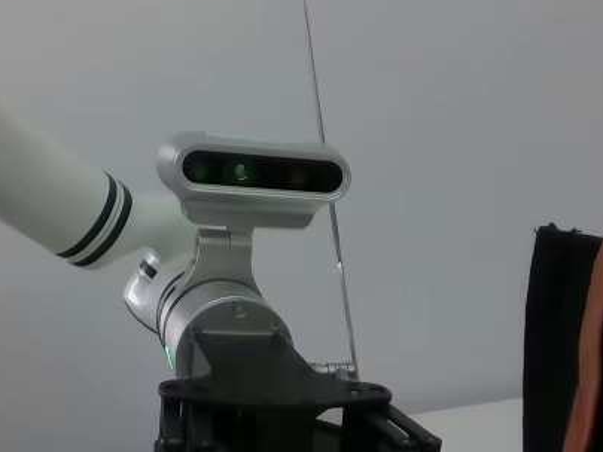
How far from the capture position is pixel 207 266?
46.9 centimetres

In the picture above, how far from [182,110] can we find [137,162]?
0.204ft

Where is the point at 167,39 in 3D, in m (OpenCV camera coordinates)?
(-0.120, -0.168, 0.803)

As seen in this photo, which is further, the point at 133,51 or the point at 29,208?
the point at 133,51

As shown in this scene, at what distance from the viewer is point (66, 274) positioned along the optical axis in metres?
0.807

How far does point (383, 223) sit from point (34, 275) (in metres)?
0.320

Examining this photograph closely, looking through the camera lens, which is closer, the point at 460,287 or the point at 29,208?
the point at 29,208

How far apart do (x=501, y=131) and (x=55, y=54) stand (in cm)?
40.9

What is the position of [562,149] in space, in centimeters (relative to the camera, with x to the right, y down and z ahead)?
(24.0, -7.1, 84.5)

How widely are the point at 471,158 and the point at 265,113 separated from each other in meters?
0.194

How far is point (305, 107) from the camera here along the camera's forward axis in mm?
820

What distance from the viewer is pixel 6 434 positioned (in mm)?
812

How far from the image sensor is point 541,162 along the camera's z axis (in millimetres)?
844

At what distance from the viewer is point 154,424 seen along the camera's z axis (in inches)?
32.42

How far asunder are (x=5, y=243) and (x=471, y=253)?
1.393ft

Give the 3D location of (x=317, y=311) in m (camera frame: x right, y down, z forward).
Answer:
(0.015, 0.079, 0.833)

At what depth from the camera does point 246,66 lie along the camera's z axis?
2.663 ft

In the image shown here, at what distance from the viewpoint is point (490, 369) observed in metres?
0.853

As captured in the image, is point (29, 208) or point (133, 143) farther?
point (133, 143)

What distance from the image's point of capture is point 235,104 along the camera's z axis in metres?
0.813

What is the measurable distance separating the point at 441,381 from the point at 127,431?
11.56 inches
